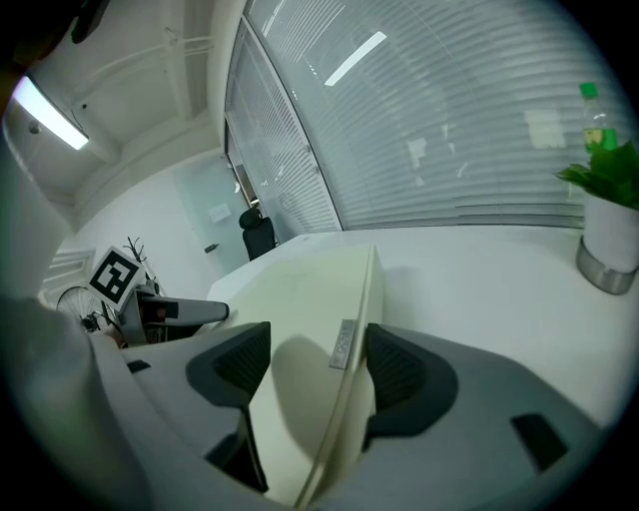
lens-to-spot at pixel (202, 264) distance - 1.77 m.
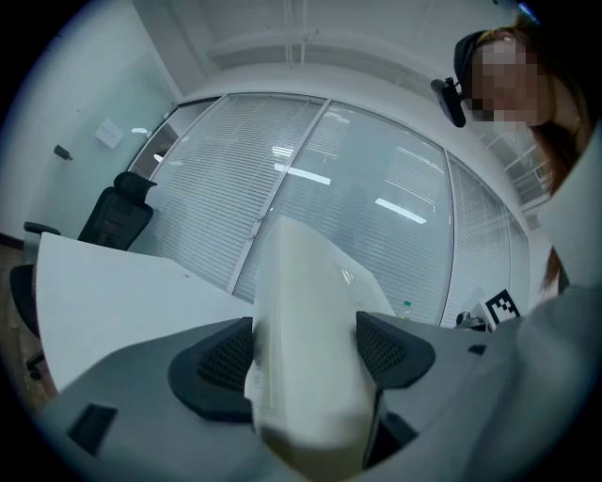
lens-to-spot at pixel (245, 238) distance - 0.63 m.
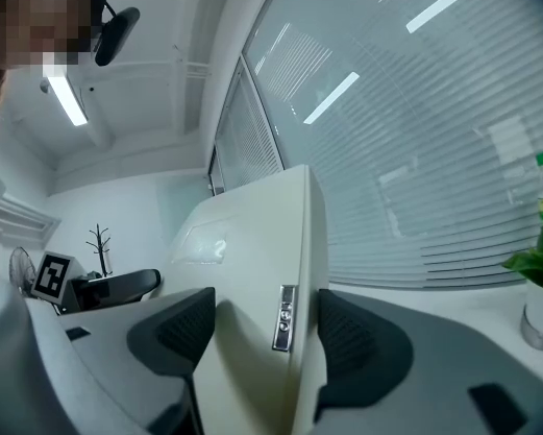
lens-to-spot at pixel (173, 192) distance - 2.15 m.
